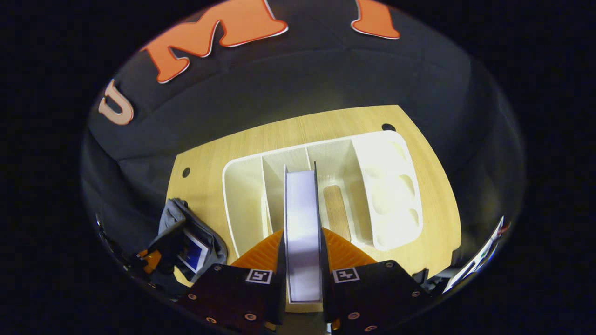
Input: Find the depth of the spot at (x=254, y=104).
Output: around 42.1 cm
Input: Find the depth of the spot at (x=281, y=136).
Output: around 51.6 cm
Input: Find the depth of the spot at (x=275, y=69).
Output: around 29.5 cm
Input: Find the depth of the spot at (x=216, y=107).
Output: around 38.3 cm
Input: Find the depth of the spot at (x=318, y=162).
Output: around 29.7 cm
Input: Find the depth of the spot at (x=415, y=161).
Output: around 37.9 cm
